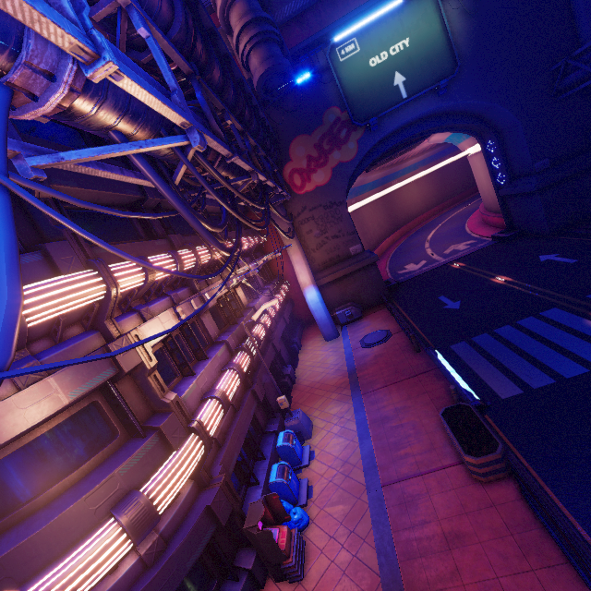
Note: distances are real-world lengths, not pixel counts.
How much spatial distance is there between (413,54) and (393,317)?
1779cm

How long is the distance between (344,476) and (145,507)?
6619mm

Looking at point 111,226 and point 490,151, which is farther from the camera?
point 490,151

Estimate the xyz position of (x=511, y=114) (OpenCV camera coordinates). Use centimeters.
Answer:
(1516, -1276, 2078)

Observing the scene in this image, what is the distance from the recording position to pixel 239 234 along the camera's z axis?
30.0ft

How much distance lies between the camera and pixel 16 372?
205cm

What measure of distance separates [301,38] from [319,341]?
913 inches

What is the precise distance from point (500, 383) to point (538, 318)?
4.96 m

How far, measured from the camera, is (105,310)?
703 centimetres

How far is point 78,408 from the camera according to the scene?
20.7 ft

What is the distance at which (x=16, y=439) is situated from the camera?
18.1 feet

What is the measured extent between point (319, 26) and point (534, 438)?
2844 centimetres

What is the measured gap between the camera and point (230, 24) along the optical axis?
63.6 feet

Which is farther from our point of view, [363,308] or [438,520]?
[363,308]

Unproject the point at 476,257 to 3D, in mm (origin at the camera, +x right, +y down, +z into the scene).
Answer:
(15361, -3244, 25016)

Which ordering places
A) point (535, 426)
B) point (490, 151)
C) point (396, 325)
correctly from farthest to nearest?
1. point (490, 151)
2. point (396, 325)
3. point (535, 426)

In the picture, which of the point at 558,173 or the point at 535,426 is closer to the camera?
the point at 535,426

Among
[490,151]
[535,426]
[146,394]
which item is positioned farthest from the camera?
[490,151]

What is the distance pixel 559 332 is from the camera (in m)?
12.2

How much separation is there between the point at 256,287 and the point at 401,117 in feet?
53.2

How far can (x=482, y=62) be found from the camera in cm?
2019

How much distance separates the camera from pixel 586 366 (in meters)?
10.1

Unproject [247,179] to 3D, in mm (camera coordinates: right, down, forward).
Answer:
(-1687, -4112, 10484)
